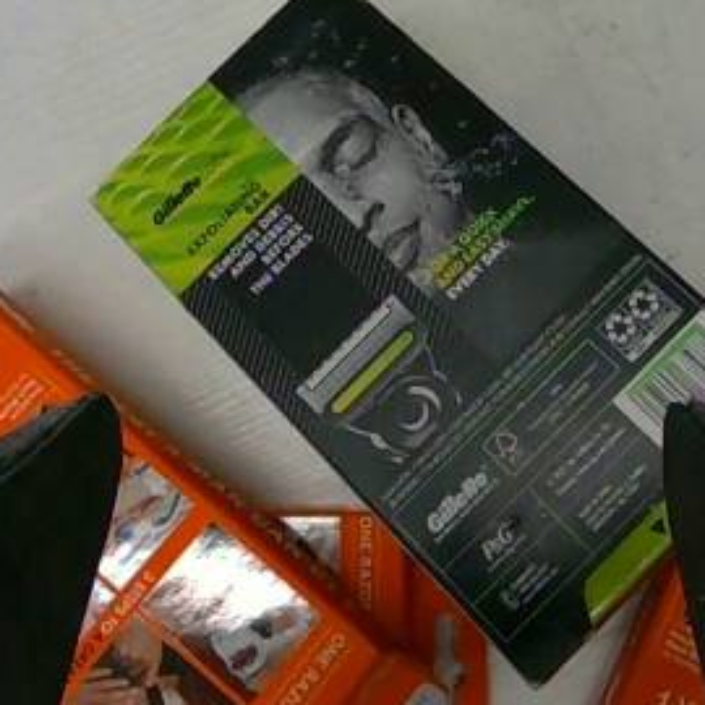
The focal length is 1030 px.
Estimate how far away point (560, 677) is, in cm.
31.4
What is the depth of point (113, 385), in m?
0.337
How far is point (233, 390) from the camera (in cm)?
33.4
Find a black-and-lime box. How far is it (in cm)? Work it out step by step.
Position in the image: (447, 314)
Endpoints: (313, 442), (571, 184)
Size in the image = √((571 - 313)² + (442 - 184)²) = 365 px
Physical size ≈ 9.4 cm
Distance from the camera = focal length · physical size / size in the image = 1030 · 9.4 / 365 = 26.5 cm
